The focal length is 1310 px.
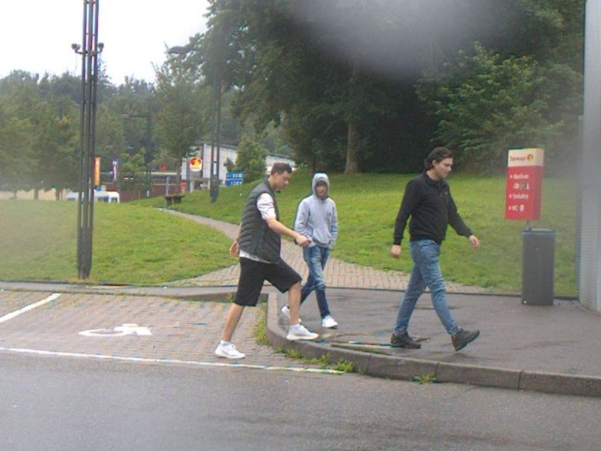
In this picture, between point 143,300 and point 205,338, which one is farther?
point 143,300

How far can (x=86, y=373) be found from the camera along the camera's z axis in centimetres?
1172

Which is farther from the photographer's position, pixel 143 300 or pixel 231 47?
pixel 231 47

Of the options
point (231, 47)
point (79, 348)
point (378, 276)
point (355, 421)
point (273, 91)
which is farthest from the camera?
point (273, 91)

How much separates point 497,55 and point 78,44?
20813mm

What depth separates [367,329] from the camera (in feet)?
46.7

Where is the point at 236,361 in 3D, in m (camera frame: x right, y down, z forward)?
(-0.64, 1.28, 12.96)

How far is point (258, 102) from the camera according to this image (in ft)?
183

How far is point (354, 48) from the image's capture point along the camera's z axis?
1755 inches

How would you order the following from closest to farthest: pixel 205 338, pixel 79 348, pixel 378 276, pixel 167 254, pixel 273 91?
pixel 79 348 → pixel 205 338 → pixel 378 276 → pixel 167 254 → pixel 273 91

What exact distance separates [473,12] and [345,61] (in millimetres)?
4713

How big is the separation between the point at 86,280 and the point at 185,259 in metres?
2.62

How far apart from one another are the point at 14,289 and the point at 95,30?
476 cm

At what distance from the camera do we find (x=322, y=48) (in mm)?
50862

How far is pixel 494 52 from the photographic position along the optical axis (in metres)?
46.0

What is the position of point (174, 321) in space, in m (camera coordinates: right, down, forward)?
(-1.61, 1.17, 16.65)

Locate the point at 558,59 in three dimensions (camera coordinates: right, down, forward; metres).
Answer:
(9.14, -5.63, 47.15)

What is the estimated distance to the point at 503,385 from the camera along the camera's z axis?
10.9 m

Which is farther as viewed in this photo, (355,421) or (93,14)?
(93,14)

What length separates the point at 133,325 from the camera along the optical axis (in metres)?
16.1

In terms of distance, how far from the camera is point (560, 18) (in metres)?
41.7

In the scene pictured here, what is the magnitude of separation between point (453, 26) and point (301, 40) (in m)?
6.24

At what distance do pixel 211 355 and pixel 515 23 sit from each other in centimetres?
3238
